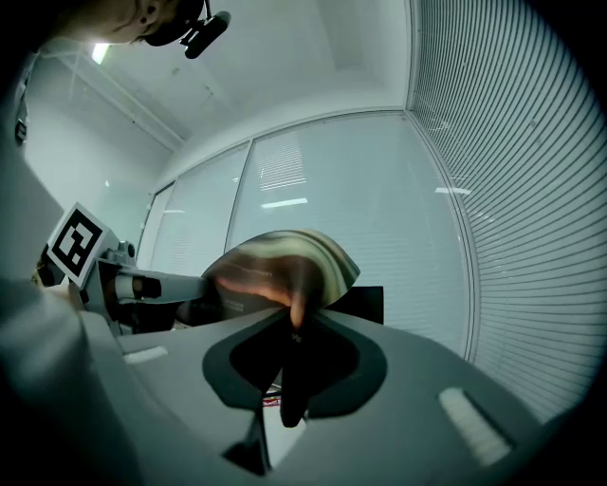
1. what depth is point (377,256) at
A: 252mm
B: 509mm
B
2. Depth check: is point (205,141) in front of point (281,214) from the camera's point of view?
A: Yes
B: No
B
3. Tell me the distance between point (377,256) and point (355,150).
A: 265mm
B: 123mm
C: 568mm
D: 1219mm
C
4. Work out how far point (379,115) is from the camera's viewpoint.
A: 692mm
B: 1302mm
A
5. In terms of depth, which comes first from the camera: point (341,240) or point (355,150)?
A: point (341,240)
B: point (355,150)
A
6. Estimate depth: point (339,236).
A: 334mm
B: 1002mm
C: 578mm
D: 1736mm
C
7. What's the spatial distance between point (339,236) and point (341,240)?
20mm.
